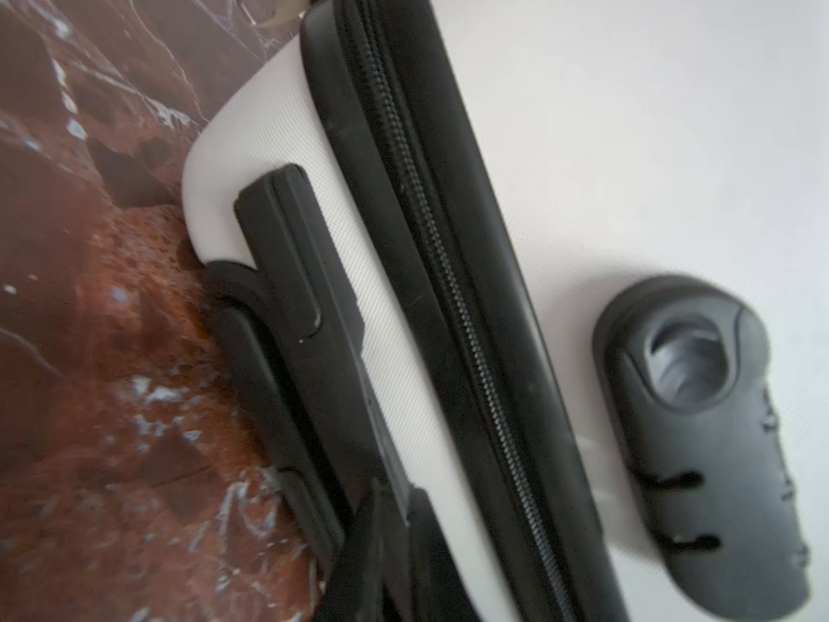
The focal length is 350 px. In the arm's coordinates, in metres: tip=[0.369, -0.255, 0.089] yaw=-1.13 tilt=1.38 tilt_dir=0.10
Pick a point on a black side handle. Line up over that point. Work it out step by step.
Black side handle: pixel (286, 322)
Spot straight below the gripper: (201, 543)
Error right in the picture: about -0.037 m, after correcting for the viewing angle (in raw pixels, the point is right of the landing spot)
Error up in the picture: about 0.042 m
Picture right, in the arm's axes = (cos(yaw), sin(yaw)) = (cos(-1.13), sin(-1.13)) = (0.427, -0.904)
Picture up, in the arm's axes = (-sin(yaw), cos(yaw)) = (0.904, 0.427)
Move = error right * picture right + error up * picture up = -0.037 * (0.427, -0.904) + 0.042 * (0.904, 0.427) = (0.022, 0.051) m
Goal = tip + move = (0.369, -0.255) + (0.022, 0.051) = (0.391, -0.204) m
Length of the move = sqrt(0.022^2 + 0.051^2) = 0.056 m
Lined up before the move (within 0.02 m)? 0.056 >= 0.02, so no
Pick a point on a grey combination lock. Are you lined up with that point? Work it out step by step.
Grey combination lock: pixel (698, 447)
Spot straight below the gripper: (201, 543)
Error right in the picture: about 0.009 m
Error up in the picture: about 0.005 m
Picture right, in the arm's axes = (cos(yaw), sin(yaw)) = (cos(-1.13), sin(-1.13)) = (0.427, -0.904)
Picture up, in the arm's axes = (-sin(yaw), cos(yaw)) = (0.904, 0.427)
Move = error right * picture right + error up * picture up = 0.009 * (0.427, -0.904) + 0.005 * (0.904, 0.427) = (0.008, -0.006) m
Goal = tip + move = (0.369, -0.255) + (0.008, -0.006) = (0.377, -0.261) m
Length of the move = sqrt(0.008^2 + (-0.006)^2) = 0.010 m
Lined up (within 0.02 m)? 0.010 < 0.02, so yes
